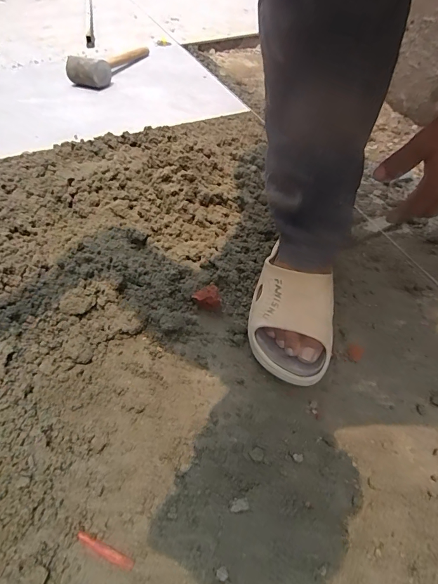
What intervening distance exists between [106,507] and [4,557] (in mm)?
93

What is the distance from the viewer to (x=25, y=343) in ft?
1.59

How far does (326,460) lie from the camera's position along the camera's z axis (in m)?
0.40

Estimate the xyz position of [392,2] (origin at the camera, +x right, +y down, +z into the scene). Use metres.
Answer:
(0.158, -0.264, 0.336)

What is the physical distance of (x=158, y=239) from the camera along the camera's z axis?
1.929 feet

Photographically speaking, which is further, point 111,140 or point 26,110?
point 26,110

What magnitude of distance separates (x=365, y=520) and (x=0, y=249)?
0.60 metres

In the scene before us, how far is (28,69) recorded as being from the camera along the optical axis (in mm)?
1092

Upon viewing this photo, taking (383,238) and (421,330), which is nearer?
(421,330)

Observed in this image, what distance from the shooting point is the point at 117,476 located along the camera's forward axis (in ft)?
1.30

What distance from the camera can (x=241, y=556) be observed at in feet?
1.12

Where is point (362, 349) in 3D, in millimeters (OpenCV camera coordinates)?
(189, 76, 485)

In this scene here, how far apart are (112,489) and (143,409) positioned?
0.09 m

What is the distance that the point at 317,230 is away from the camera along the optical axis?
1.456 feet

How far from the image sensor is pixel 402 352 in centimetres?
48.3

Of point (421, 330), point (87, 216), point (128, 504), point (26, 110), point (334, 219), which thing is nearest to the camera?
point (128, 504)

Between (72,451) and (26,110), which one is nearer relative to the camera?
(72,451)

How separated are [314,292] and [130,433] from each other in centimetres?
27.9

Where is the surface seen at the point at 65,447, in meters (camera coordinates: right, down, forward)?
(-0.171, 0.172, 0.408)

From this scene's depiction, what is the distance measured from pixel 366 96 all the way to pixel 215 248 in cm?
28.9

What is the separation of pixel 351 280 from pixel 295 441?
273mm

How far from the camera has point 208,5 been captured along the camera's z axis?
193.0 centimetres

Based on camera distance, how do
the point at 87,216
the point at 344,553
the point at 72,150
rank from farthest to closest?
the point at 72,150 > the point at 87,216 > the point at 344,553
